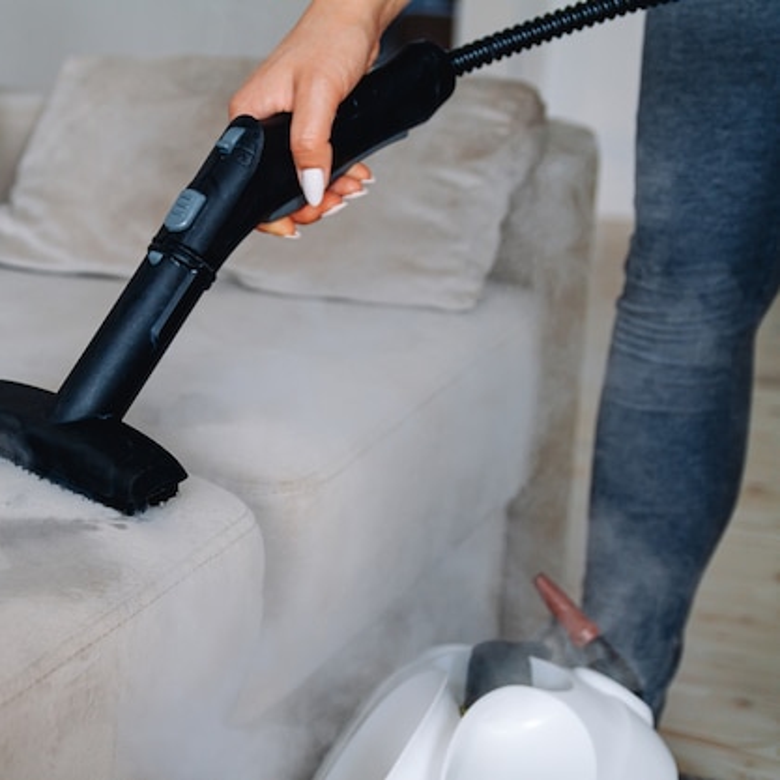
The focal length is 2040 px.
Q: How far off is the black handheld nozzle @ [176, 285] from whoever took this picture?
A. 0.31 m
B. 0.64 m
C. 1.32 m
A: C
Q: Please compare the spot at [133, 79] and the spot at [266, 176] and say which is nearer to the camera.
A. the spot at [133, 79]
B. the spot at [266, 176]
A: B
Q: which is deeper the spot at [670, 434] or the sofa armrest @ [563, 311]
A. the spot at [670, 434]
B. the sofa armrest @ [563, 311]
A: B
